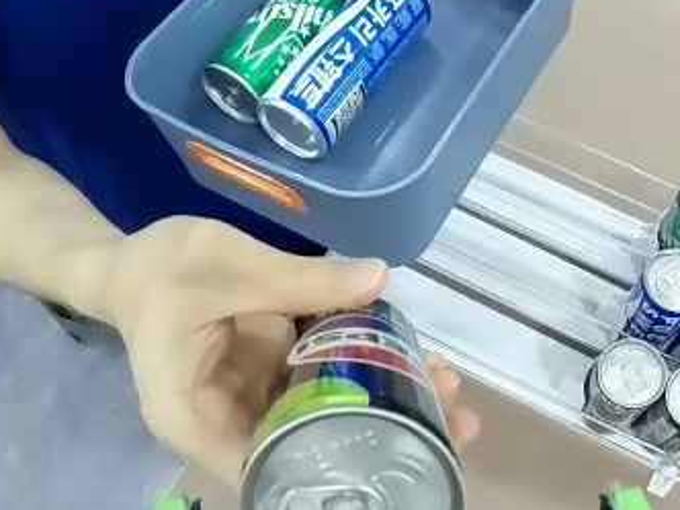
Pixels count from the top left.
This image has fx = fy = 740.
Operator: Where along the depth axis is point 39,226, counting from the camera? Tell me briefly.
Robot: The picture puts point 39,226 at a depth of 36.7 cm.
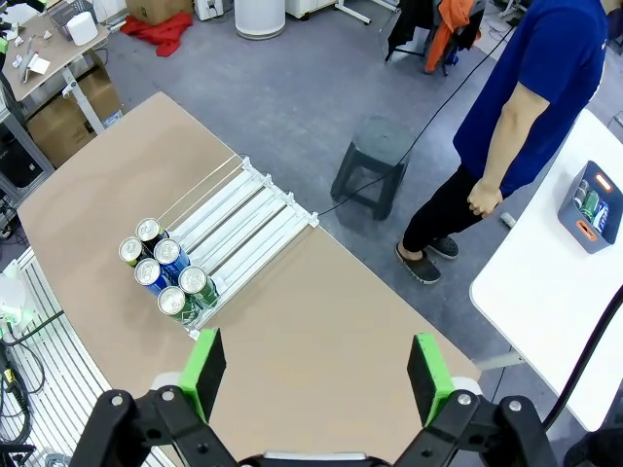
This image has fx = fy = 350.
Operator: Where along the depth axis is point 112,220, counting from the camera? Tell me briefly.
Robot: The picture puts point 112,220 at a depth of 79.0 cm.
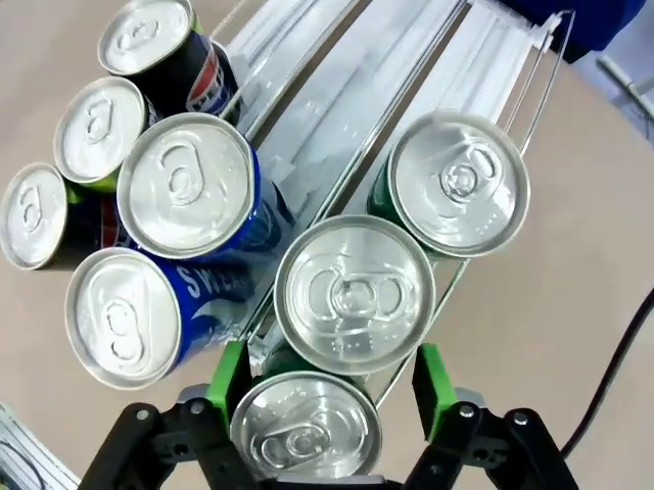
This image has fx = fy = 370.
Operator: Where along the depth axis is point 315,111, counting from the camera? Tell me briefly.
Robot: The picture puts point 315,111 at a depth of 25.7 cm.
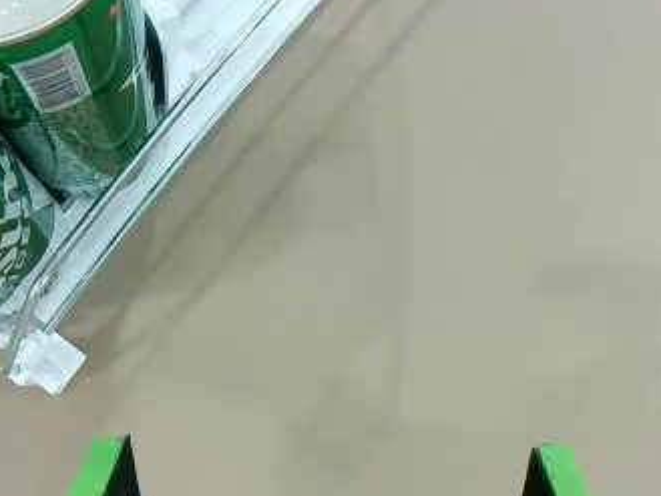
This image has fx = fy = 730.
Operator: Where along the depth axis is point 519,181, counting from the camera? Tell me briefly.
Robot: The picture puts point 519,181 at a depth of 28.8 cm.
